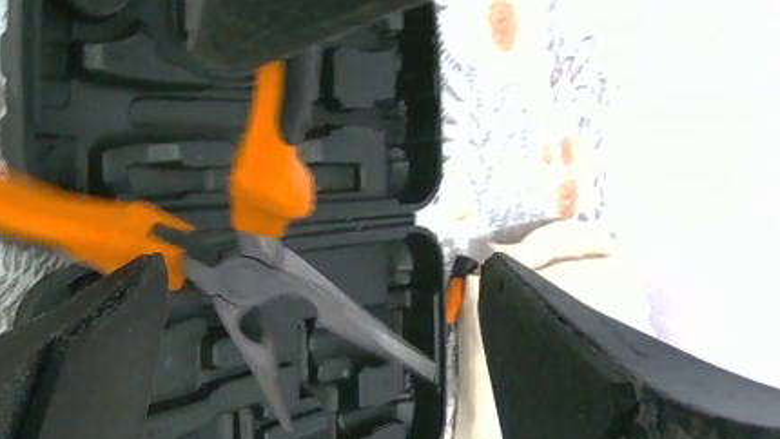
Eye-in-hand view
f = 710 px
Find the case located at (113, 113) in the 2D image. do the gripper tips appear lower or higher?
lower

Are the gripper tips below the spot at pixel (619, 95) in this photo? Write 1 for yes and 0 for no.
1

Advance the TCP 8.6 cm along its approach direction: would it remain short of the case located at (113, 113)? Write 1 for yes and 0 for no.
1

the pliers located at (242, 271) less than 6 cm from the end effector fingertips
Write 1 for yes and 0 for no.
1

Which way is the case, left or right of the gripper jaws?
left

